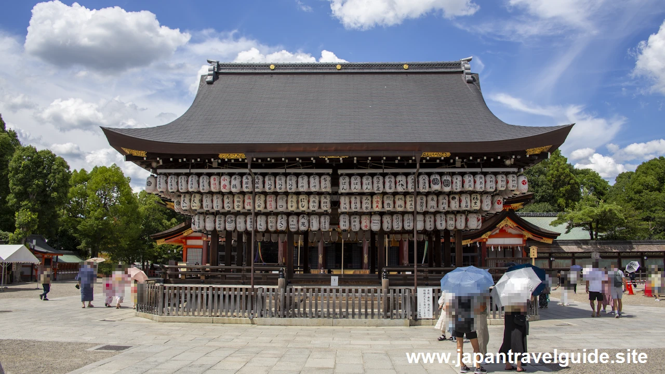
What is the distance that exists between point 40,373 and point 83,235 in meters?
36.4

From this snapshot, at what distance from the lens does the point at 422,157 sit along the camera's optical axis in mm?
14289

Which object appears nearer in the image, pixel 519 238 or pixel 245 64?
pixel 245 64

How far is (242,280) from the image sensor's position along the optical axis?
1461 cm

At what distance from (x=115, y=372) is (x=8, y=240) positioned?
3553 centimetres

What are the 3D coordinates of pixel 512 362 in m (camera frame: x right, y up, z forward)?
(3.23, -3.14, 7.71)

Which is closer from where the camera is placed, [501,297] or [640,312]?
[501,297]

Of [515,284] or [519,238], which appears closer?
[515,284]

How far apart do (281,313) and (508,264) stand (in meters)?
6.62

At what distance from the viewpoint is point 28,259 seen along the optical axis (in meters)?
27.3

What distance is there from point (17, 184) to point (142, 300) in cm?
3001

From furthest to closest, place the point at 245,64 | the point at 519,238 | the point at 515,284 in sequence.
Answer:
the point at 519,238 > the point at 245,64 > the point at 515,284

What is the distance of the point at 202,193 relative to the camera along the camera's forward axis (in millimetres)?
14953

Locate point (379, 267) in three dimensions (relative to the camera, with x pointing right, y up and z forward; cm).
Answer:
(163, -281, 1495)

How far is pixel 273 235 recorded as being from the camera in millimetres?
17781

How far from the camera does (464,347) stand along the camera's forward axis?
9492 mm

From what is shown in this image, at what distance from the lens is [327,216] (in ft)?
49.6

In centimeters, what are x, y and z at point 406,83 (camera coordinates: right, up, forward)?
(324, 451, 1881)

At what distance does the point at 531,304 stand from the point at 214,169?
1124cm

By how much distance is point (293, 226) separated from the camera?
49.3 feet

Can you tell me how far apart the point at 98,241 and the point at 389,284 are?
1325 inches

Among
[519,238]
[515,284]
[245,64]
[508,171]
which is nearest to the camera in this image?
[515,284]

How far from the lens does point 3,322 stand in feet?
42.2
